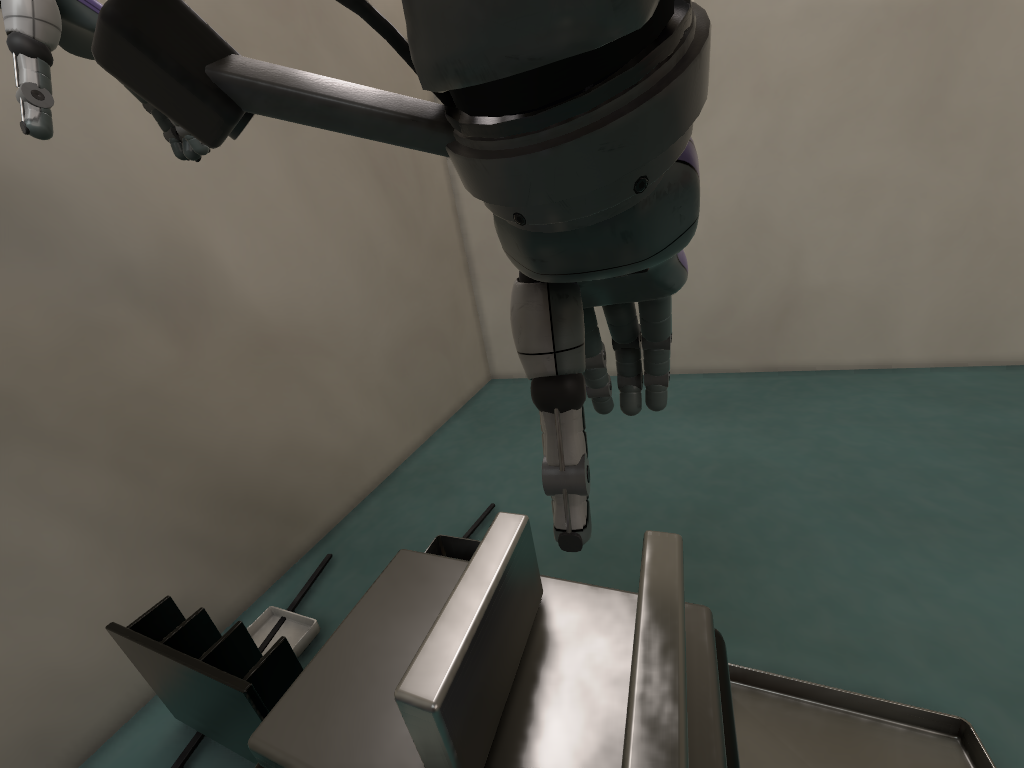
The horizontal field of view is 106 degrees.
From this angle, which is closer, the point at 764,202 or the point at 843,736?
the point at 843,736

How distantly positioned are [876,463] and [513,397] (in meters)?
1.104

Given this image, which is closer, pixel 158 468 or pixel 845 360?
pixel 158 468

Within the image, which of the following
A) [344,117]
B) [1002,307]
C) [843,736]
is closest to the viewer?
[344,117]

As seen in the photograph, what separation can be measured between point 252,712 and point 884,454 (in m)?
1.265

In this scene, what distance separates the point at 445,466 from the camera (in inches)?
46.66

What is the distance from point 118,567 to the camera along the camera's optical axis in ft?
2.023

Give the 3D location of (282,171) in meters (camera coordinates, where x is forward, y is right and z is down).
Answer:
(0.887, -0.529, -0.490)

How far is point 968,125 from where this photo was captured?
1.009 meters

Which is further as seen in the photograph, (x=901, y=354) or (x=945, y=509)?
(x=901, y=354)

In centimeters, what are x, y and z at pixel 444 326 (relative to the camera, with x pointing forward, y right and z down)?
(149.3, -26.2, -22.3)

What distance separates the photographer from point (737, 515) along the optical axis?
0.803 m

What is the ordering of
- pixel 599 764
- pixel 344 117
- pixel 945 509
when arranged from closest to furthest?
pixel 344 117, pixel 599 764, pixel 945 509

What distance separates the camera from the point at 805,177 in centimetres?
116.5

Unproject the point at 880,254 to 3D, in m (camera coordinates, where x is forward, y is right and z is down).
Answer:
(1.172, 1.123, -0.395)

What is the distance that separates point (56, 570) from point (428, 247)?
1.199 m

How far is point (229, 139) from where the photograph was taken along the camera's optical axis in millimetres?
783

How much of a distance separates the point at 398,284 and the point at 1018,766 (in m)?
1.440

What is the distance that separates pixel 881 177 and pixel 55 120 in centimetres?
182.5

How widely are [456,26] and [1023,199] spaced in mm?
1729

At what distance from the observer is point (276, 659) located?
0.463 metres

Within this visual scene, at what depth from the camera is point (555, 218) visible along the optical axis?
95 mm

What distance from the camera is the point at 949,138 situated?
1030 millimetres
